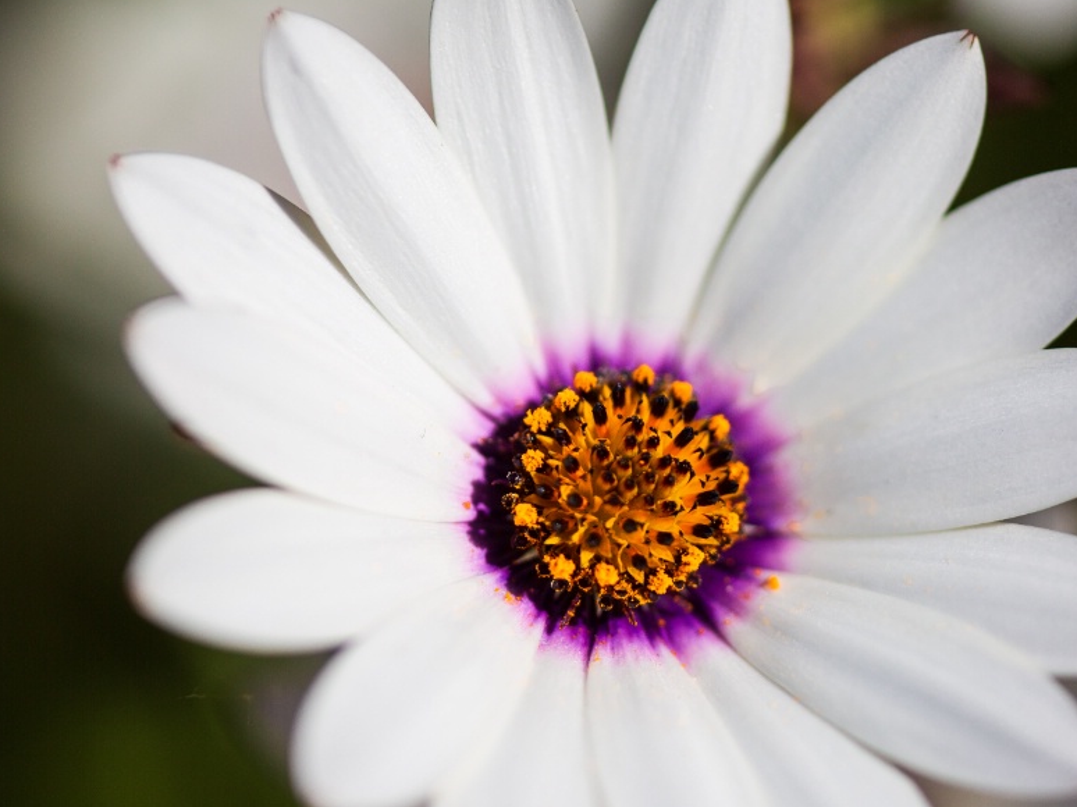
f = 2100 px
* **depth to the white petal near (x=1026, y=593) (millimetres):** 99
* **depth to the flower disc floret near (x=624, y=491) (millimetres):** 113
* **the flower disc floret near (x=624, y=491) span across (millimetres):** 13
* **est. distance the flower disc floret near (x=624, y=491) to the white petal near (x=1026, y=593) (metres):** 0.024
